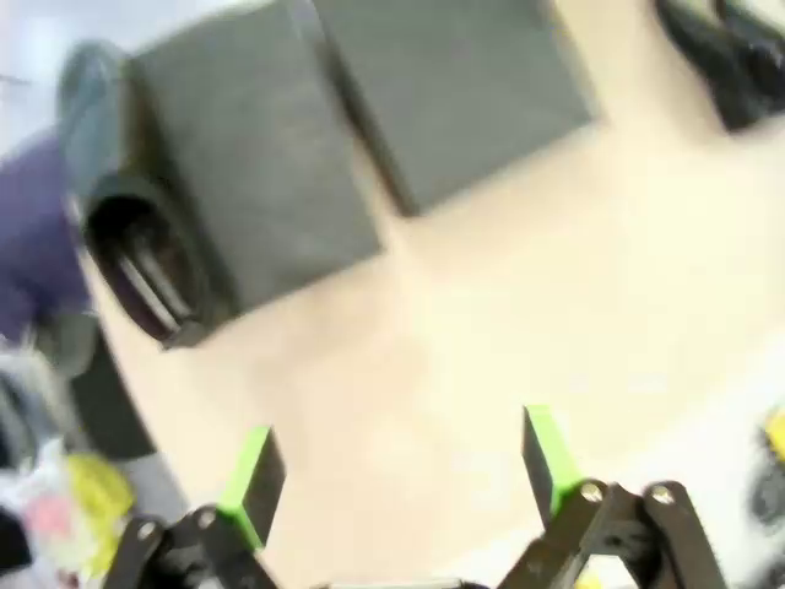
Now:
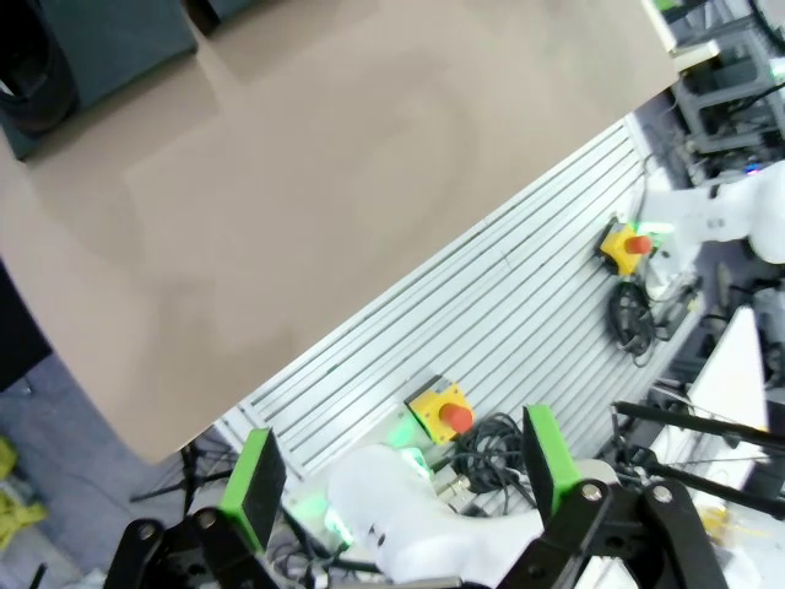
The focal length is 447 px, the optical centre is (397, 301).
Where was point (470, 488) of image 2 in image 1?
out of view
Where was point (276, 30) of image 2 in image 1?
[477, 213]
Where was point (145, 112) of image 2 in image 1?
[320, 305]
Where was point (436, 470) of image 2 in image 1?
out of view
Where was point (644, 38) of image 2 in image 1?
out of view
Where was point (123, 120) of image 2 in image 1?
[294, 311]
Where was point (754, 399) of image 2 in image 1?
out of view
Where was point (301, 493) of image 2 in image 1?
out of view
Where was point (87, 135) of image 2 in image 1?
[251, 320]
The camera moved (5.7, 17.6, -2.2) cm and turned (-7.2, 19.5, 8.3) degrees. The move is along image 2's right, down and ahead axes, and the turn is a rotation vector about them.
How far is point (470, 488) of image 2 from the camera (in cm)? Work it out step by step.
Same point in image 1: out of view, so can't triangulate
Estimated depth: about 71.7 cm
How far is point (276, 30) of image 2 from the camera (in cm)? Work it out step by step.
Same point in image 1: (477, 213)
Lens distortion: too large to triangulate
Estimated depth: about 44.3 cm
